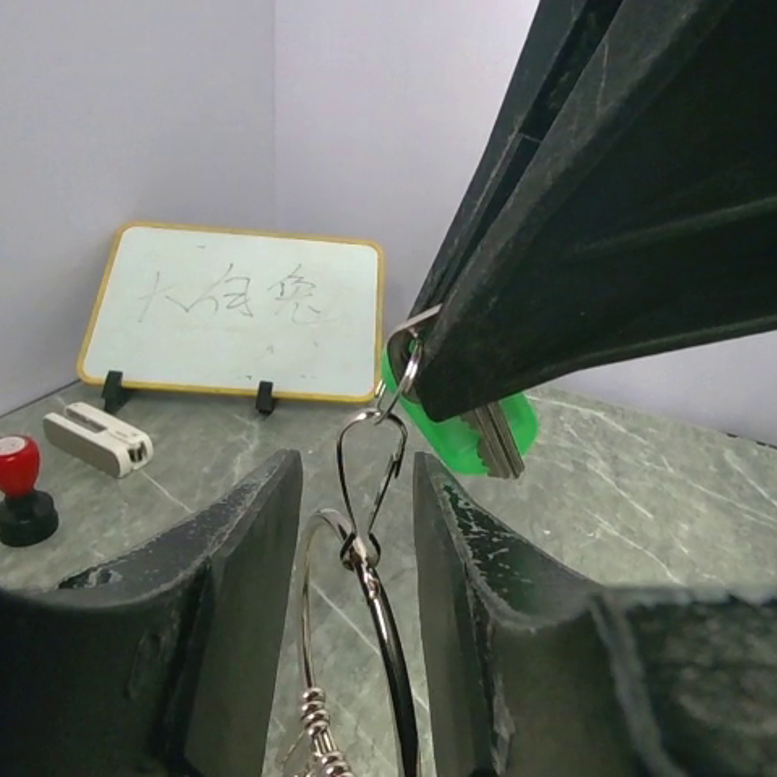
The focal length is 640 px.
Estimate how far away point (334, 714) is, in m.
0.36
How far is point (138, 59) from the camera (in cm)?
64.5
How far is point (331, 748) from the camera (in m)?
0.34
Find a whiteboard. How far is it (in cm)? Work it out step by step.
Location: (214, 311)
Opposite edges: (97, 302), (379, 322)
Size in pixels = sqrt((379 - 97)^2 + (322 - 302)^2) = 283 px
Physical size: about 29.5 cm
Depth = focal length * physical size / size in pixels = 640 * 29.5 / 283 = 66.7 cm
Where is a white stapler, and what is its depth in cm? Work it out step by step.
Location: (93, 436)
Opposite edges: (85, 460), (109, 414)
Size in pixels = sqrt((109 - 85)^2 + (460 - 414)^2) = 52 px
Physical size: about 4.5 cm
Depth = focal length * physical size / size in pixels = 640 * 4.5 / 52 = 55.4 cm
